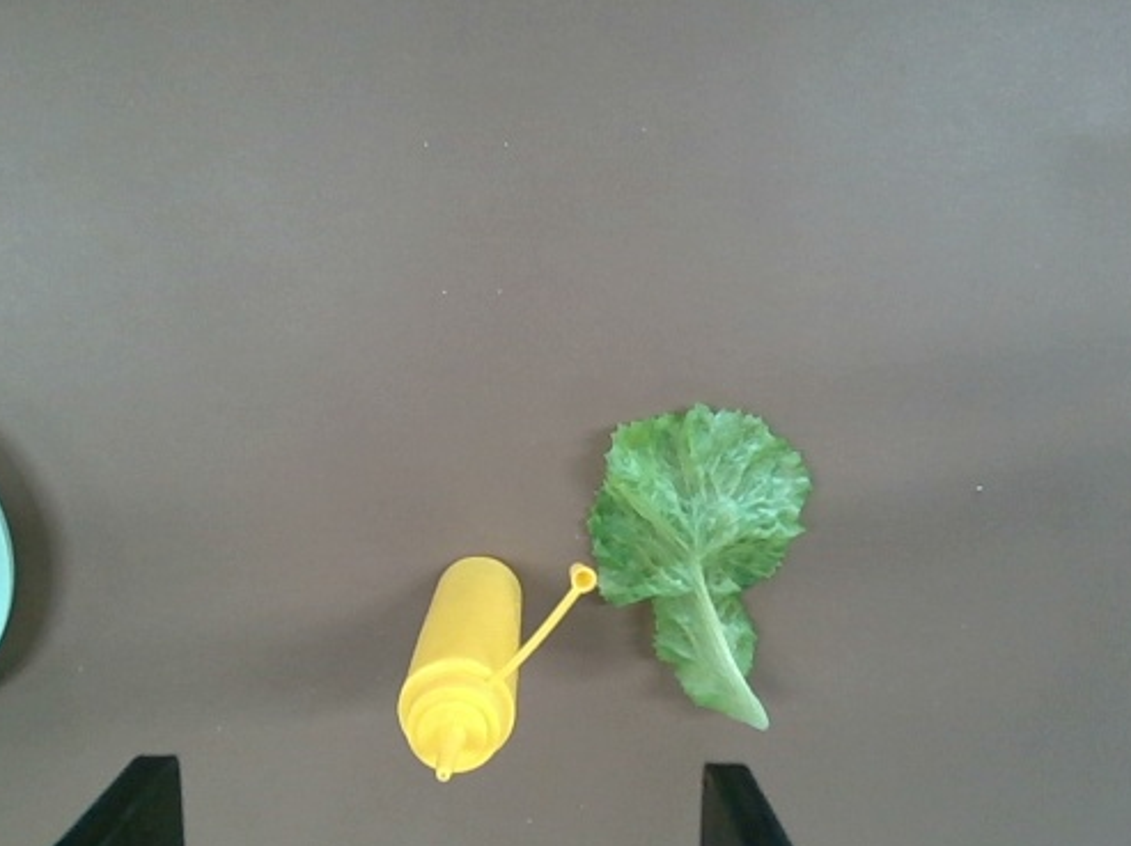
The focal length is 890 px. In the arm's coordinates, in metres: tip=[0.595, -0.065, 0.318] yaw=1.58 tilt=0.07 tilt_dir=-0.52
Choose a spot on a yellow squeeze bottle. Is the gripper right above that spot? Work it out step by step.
Yellow squeeze bottle: pixel (459, 695)
Going straight down, the gripper lands at: (503, 465)
Gap right in the image ≈ -0.014 m
Gap up in the image ≈ -0.064 m
Image right, in the arm's axes = (cos(yaw), sin(yaw)) = (cos(1.58), sin(1.58)) = (-0.009, 1.000)
Image up, in the arm's axes = (-sin(yaw), cos(yaw)) = (-1.000, -0.009)
Move = gap right × image right + gap up × image up = -0.014 × (-0.009, 1.000) + (-0.064) × (-1.000, -0.009) = (0.064, -0.013) m
Goal = tip + move = (0.595, -0.065) + (0.064, -0.013) = (0.659, -0.078) m
Length of the move = √(0.064² + (-0.013)²) = 0.065 m
Lined up (within 0.02 m)? 0.065 ≥ 0.02, so no
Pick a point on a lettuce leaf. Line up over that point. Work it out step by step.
Lettuce leaf: pixel (698, 503)
Going straight down, the gripper lands at: (503, 465)
Gap right in the image ≈ 0.101 m
Gap up in the image ≈ -0.016 m
Image right, in the arm's axes = (cos(yaw), sin(yaw)) = (cos(1.58), sin(1.58)) = (-0.009, 1.000)
Image up, in the arm's axes = (-sin(yaw), cos(yaw)) = (-1.000, -0.009)
Move = gap right × image right + gap up × image up = 0.101 × (-0.009, 1.000) + (-0.016) × (-1.000, -0.009) = (0.015, 0.101) m
Goal = tip + move = (0.595, -0.065) + (0.015, 0.101) = (0.610, 0.036) m
Length of the move = √(0.015² + 0.101²) = 0.102 m
Already lined up (within 0.02 m)? 0.102 ≥ 0.02, so no
